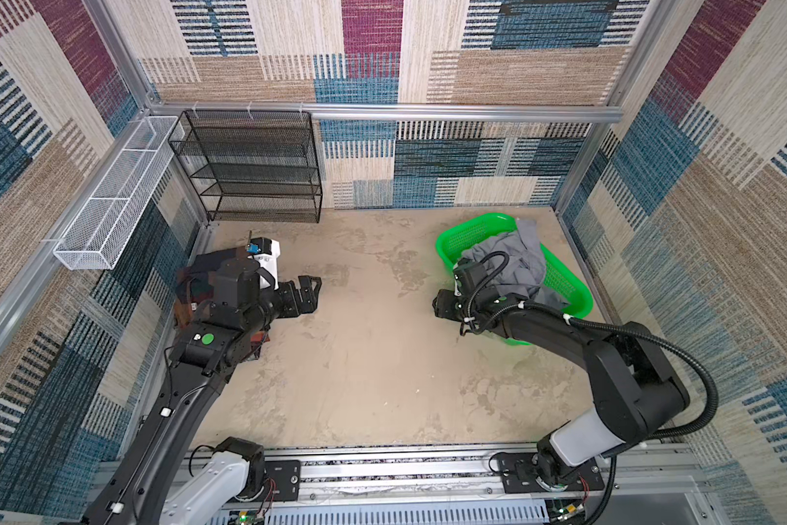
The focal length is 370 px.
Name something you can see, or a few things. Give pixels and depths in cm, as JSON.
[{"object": "black wire shelf rack", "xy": [276, 177], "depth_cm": 116.8}]
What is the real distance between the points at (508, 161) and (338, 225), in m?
0.57
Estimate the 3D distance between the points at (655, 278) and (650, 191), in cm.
20.4
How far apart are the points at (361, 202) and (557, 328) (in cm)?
81.1
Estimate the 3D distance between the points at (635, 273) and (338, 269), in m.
0.78
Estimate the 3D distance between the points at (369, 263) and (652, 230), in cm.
71.4
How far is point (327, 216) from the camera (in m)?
1.22
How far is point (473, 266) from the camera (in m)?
0.74
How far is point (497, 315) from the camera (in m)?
0.65
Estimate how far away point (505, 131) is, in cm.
106.7
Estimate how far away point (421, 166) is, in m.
1.16
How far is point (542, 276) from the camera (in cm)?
98.1
